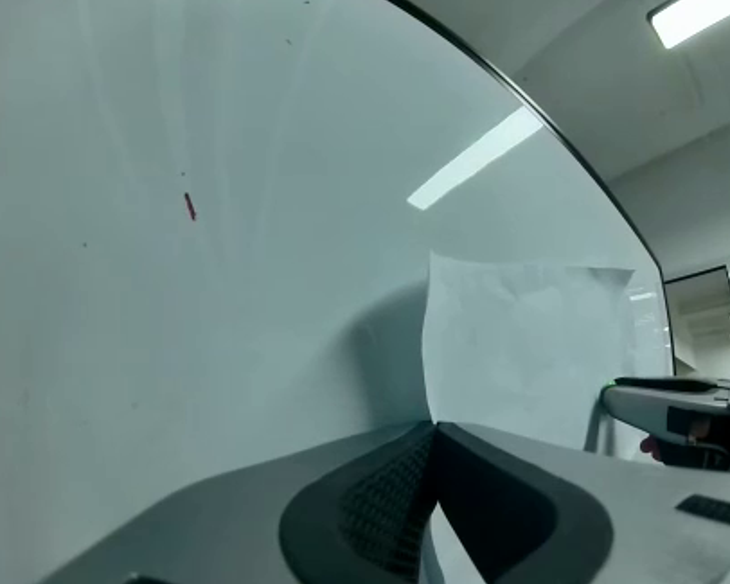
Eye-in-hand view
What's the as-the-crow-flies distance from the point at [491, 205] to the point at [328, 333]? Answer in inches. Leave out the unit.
5.1

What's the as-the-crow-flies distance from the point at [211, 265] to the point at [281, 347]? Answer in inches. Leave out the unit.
1.4

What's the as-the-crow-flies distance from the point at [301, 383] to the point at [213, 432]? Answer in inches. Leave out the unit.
1.3

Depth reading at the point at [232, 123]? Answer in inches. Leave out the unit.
4.1

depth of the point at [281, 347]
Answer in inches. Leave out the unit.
3.7

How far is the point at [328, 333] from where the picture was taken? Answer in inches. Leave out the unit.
4.0

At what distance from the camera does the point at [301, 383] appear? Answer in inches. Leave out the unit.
3.7

